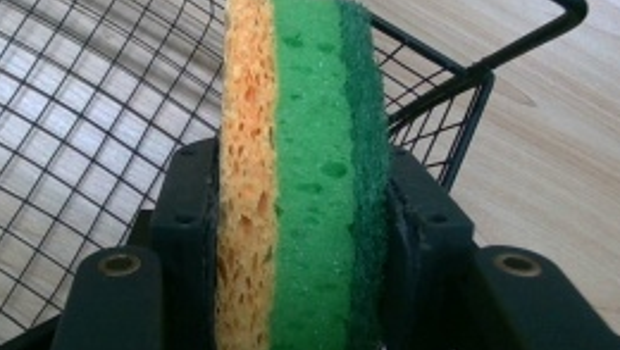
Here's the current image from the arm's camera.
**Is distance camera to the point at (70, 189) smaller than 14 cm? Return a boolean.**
false

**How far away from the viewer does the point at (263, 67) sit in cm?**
About 8.2 cm.

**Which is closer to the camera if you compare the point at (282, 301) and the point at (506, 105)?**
the point at (282, 301)

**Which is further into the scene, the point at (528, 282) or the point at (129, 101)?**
The point at (129, 101) is the farther one.

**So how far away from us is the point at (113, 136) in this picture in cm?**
Its depth is about 19.4 cm.

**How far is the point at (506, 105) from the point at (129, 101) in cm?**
Around 16.2 cm, point to point.

